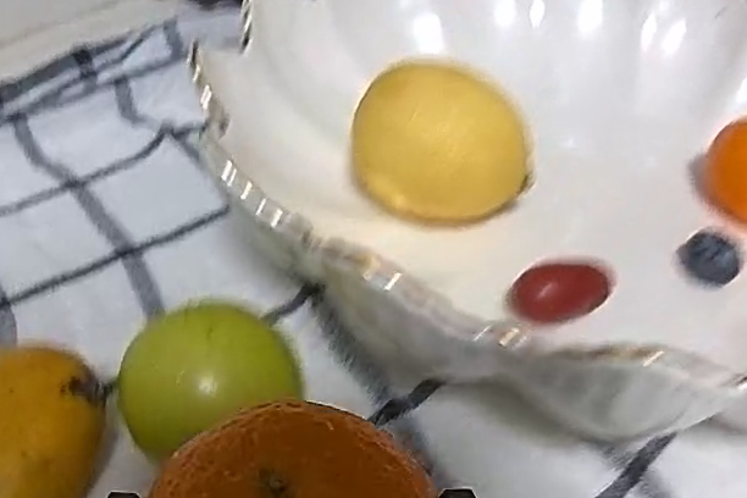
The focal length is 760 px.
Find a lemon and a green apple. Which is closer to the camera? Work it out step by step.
Lemon: pixel (440, 139), depth ≈ 23.4 cm
Green apple: pixel (208, 377), depth ≈ 18.0 cm
Comparison: 18.0 < 23.4
Answer: green apple
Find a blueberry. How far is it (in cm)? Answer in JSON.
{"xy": [712, 258], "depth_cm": 22.6}
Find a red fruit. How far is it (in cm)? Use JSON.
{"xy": [562, 288], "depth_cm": 21.6}
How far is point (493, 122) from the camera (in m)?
0.23
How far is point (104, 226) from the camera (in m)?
0.29
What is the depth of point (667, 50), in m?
0.31
